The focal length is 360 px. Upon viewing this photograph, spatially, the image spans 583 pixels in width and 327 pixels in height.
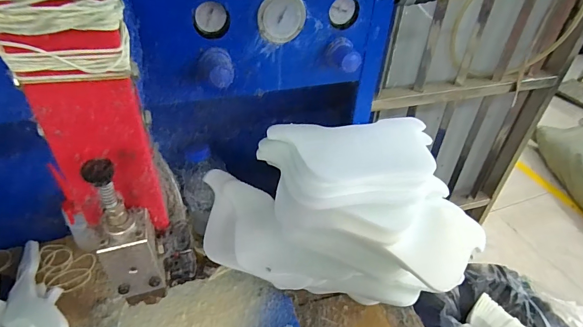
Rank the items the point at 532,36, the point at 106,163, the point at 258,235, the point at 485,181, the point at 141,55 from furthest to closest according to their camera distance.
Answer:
1. the point at 485,181
2. the point at 532,36
3. the point at 258,235
4. the point at 141,55
5. the point at 106,163

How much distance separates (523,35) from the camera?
735 millimetres

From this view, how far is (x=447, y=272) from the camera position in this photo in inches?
19.07

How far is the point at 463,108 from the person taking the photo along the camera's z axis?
873mm

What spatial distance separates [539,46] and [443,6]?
0.284 metres

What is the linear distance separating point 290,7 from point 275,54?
5.8 cm

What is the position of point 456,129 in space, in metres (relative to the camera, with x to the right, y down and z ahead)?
(0.411, -0.085, 0.905)

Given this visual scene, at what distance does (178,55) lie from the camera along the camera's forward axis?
1.339ft

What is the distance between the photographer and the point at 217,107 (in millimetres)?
576

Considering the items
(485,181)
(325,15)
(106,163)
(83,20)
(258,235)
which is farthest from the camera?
(485,181)

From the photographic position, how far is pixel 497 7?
72.1 cm

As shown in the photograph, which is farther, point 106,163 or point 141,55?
point 141,55

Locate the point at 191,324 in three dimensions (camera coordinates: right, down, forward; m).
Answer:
(-0.144, 0.234, 0.527)

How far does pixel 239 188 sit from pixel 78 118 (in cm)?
36.2

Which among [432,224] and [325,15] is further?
[432,224]

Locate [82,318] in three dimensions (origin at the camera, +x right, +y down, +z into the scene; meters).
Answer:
(-0.306, 0.227, 0.533)

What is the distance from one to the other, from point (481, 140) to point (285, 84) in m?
0.721

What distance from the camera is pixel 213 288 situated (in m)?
0.577

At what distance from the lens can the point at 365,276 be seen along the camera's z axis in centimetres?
52.4

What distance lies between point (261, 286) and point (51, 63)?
46.1 centimetres

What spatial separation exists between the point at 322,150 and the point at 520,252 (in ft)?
4.590

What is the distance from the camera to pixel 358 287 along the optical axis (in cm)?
53.2
